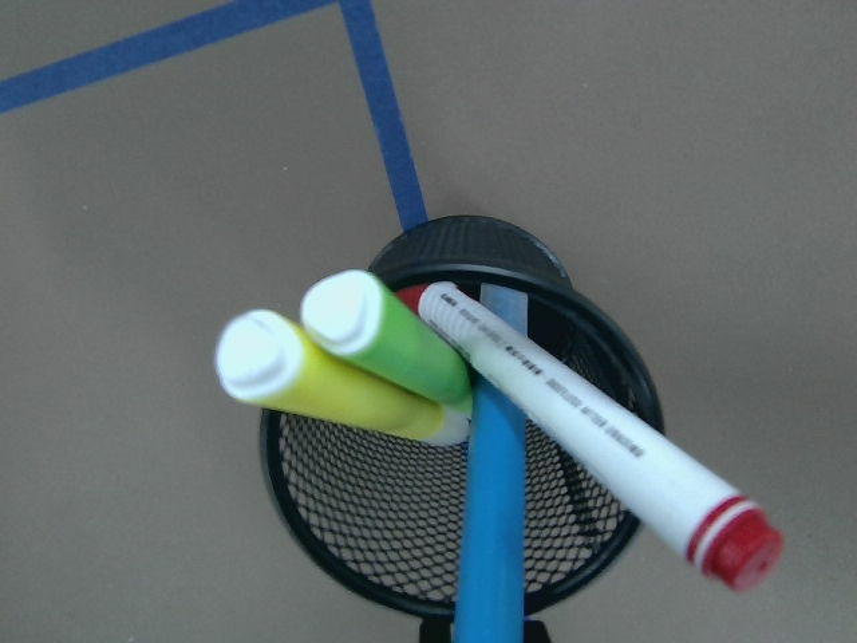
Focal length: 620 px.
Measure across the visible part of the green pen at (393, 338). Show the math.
Physical size ~ 1.5 cm
Edge pixels: (365, 370), (416, 314)
Size in the image = sqrt((416 - 365)**2 + (370 - 314)**2) = 76 px
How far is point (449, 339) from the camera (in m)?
0.149
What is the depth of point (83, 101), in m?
0.217
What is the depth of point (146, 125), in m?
0.218
